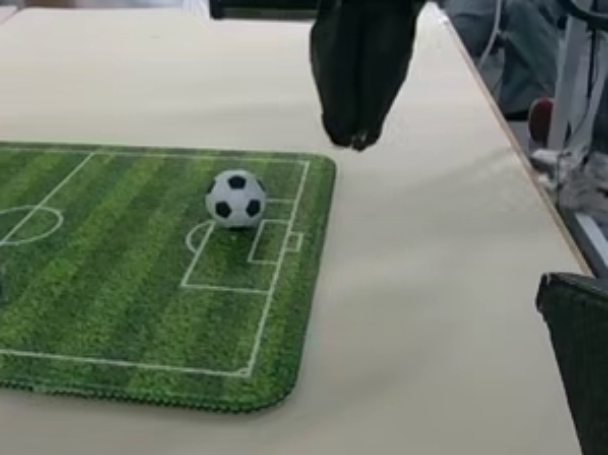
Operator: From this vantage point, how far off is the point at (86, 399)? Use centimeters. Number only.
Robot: 20.7
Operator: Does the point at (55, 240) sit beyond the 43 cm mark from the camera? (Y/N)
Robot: N
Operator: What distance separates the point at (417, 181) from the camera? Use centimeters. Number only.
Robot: 36.0
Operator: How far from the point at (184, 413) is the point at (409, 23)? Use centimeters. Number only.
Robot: 15.4
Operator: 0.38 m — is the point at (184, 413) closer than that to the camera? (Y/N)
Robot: Y
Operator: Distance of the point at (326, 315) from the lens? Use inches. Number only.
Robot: 9.9
